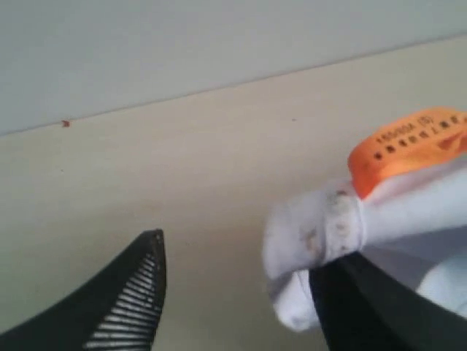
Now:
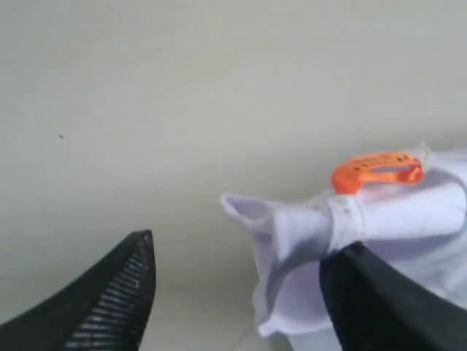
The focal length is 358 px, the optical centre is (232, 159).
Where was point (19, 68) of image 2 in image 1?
[25, 261]
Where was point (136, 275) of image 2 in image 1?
on the gripper
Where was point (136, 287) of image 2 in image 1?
on the gripper
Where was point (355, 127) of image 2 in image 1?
out of view
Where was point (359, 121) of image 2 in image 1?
out of view
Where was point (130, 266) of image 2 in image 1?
on the gripper
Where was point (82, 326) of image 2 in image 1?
on the gripper
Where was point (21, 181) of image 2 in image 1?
out of view
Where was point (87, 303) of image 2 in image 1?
on the gripper
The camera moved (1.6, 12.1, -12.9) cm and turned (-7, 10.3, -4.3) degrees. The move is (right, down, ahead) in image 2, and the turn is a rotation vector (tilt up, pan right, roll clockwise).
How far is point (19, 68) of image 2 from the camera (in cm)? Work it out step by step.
In image 1: (25, 261)
Lens distortion: small
With the camera's turn undone = (25, 261) rotated by (7, -10.3, 4.3) degrees = (-71, 206)
Disparity in y = 206 - 68 = 138 px
Pixels from centre = 206 - 159 = 47 px
Depth = (focal length * move down - pixels from centre * move ahead) / disparity = (358 * 12.1 - 47 * (-12.9)) / 138 = (4331.8 - (-606.3)) / 138 = 4938.1 / 138 = 35.8 cm
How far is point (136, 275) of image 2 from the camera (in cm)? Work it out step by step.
In image 1: it moves with the camera, so can't triangulate
Depth by eye ≈ 10.0 cm
